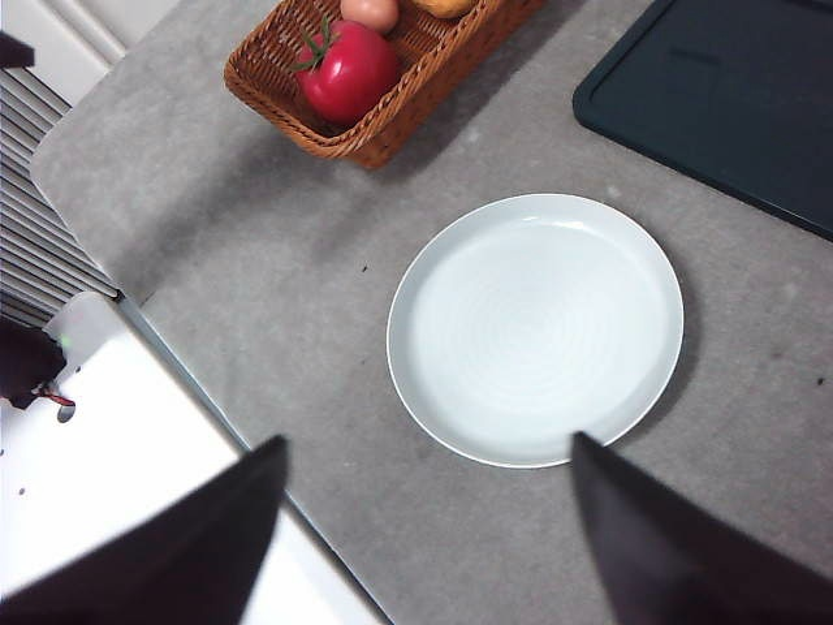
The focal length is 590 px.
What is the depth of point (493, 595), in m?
0.33
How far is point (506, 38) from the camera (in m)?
0.50
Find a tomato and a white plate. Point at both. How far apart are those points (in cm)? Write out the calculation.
Tomato: at (348, 65), depth ≈ 44.7 cm
White plate: at (536, 318), depth ≈ 38.1 cm
Offset across the image ≈ 23.2 cm
Depth offset = 44.7 - 38.1 = 6.6 cm
Straight-line distance = sqrt(offset across the image^2 + depth offset^2) = sqrt(23.2^2 + 6.6^2) = 24.1 cm
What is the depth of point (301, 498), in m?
0.39
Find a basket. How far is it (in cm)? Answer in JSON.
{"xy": [437, 51], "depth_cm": 42.9}
